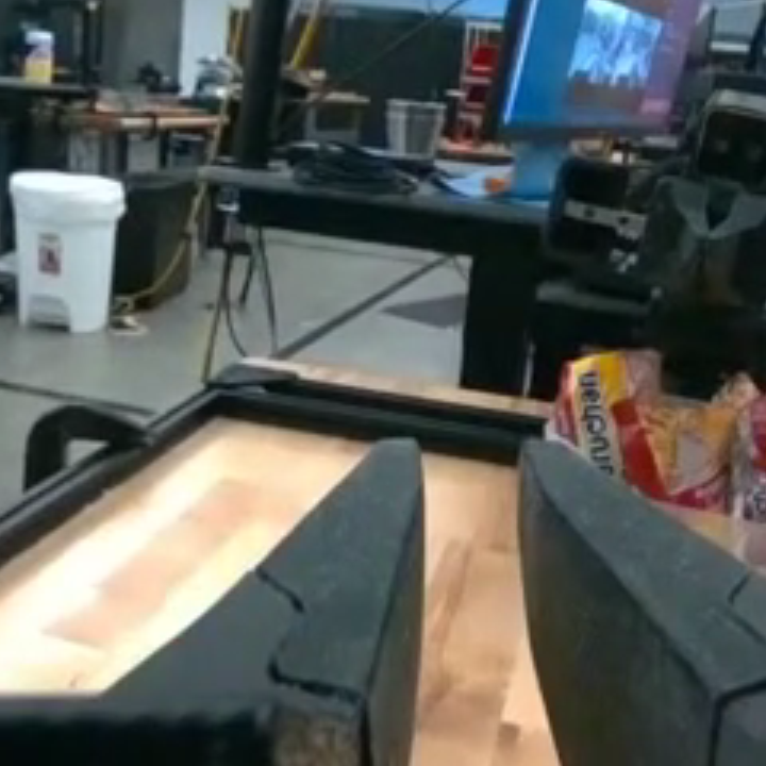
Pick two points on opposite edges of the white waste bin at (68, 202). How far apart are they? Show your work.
True size ≈ 39.1 cm
Edges: (17, 252), (113, 252)
Size in the image = 113 - 17 = 96 px
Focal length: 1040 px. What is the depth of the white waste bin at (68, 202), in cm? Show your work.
Distance from the camera = focal length * true size / size in the image = 1040 * 39.1 / 96 = 423.6 cm
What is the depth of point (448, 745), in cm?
42.8
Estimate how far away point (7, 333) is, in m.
3.972
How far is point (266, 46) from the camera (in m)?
1.266
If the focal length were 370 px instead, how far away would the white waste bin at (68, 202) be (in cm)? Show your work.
Distance from the camera = focal length * true size / size in the image = 370 * 39.1 / 96 = 150.7 cm
